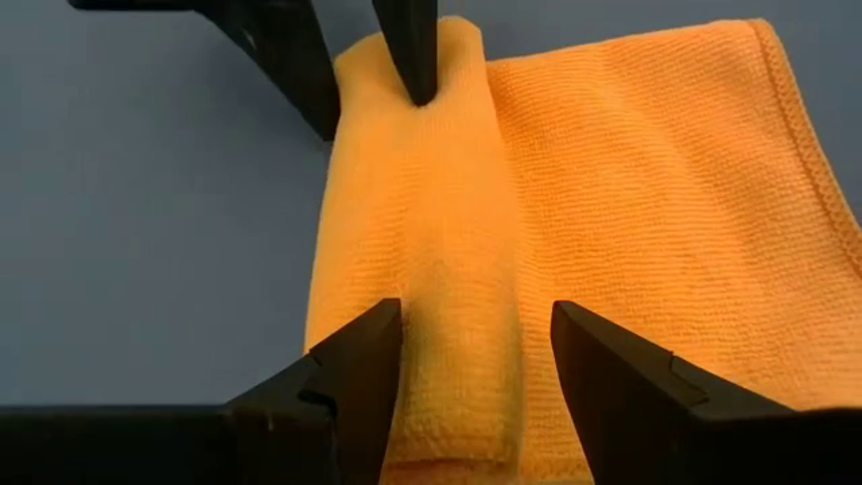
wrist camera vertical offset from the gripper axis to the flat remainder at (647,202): Estimate: 1.7cm up.
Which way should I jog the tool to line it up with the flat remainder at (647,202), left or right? Going by the photo, right.
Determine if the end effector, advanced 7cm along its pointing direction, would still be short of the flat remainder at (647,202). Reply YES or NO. NO
